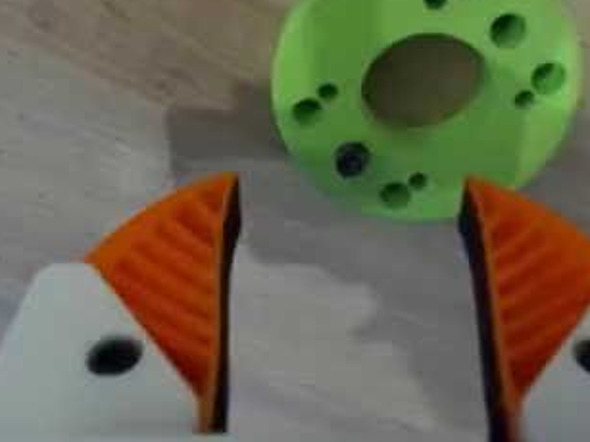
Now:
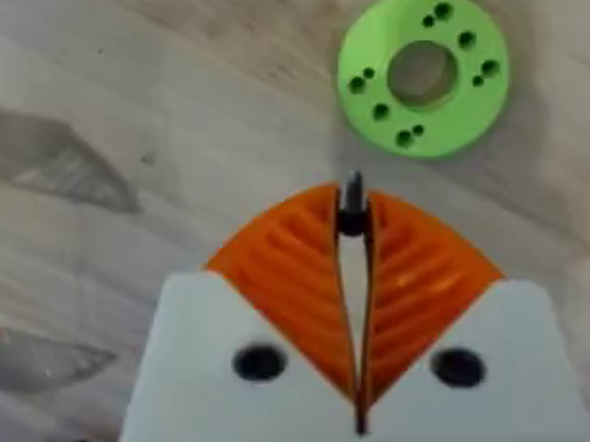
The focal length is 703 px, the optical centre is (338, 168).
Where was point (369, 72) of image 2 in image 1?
[329, 90]
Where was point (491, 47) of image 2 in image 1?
[549, 39]
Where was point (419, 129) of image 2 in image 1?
[420, 179]
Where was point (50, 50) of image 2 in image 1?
out of view
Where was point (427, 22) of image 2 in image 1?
out of view
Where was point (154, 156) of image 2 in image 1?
out of view
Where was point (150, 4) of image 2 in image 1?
out of view
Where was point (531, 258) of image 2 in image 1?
out of view
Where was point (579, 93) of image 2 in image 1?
out of view
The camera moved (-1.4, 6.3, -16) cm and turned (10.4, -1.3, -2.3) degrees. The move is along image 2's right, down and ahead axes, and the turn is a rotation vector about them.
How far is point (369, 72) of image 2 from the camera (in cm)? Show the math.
Match in image 1: (329, 90)
Lens distortion: small
Corrected for the turn = (329, 90) rotated by (-10.4, 1.3, 2.3) degrees = (346, 218)
Shift in y = 218 − 72 = 146 px
Pixels from centre = 218 − 168 = 50 px
Depth = (focal length × move down − pixels from centre × move ahead) ÷ shift = (703 × 6.3 − 50 × (-16)) ÷ 146 = (4428.9 − (-800)) ÷ 146 = 5228.9 ÷ 146 = 35.8 cm
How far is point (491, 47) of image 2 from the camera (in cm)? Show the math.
Match in image 1: (549, 39)
Lens distortion: small
Corrected for the turn = (549, 39) rotated by (-10.4, 1.3, 2.3) degrees = (566, 176)
Shift in y = 176 − 47 = 129 px
Pixels from centre = 176 − 168 = 8 px
Depth = (focal length × move down − pixels from centre × move ahead) ÷ shift = (703 × 6.3 − 8 × (-16)) ÷ 129 = (4428.9 − (-128)) ÷ 129 = 4556.9 ÷ 129 = 35.3 cm
